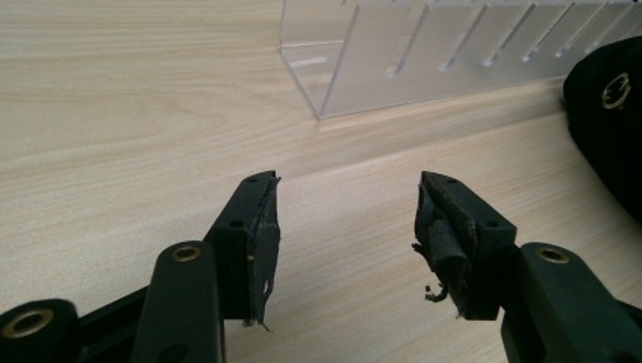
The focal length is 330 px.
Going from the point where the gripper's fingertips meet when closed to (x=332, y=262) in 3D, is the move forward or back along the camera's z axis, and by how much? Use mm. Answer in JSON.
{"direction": "forward", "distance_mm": 31}

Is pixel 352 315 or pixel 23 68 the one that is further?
pixel 23 68

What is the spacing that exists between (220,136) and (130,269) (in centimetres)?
7.4

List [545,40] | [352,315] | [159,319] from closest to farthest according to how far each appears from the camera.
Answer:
[159,319], [352,315], [545,40]

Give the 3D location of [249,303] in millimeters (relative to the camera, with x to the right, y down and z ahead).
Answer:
(-16, 27, 74)

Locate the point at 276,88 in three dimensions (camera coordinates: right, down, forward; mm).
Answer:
(-27, -55, 195)

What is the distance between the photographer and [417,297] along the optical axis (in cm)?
14.5

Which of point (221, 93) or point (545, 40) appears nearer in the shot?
point (221, 93)

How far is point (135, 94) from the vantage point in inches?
6.59

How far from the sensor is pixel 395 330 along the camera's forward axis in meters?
0.135

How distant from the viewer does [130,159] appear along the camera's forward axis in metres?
0.147

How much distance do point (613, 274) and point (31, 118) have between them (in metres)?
0.304

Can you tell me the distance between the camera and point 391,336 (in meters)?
0.133

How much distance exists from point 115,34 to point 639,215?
335 millimetres

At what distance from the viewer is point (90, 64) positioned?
0.171 m

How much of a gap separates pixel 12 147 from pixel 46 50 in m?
0.063

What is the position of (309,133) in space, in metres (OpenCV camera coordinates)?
(-0.006, -0.026, 0.181)

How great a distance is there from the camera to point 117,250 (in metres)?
0.126

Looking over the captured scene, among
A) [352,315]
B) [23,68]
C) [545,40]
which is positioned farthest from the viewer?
[545,40]

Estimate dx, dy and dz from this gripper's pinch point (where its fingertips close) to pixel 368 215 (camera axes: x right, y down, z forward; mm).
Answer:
(14, 9, 48)

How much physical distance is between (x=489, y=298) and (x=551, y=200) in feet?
0.533

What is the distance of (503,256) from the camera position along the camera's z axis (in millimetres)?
72

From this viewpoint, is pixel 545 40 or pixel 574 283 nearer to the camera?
pixel 574 283

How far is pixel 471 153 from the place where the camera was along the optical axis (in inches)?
8.07

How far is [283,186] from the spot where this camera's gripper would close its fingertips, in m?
0.053

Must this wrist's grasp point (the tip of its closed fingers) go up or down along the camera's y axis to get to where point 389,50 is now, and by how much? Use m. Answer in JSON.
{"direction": "up", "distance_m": 0.071}

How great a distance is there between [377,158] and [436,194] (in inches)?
3.61
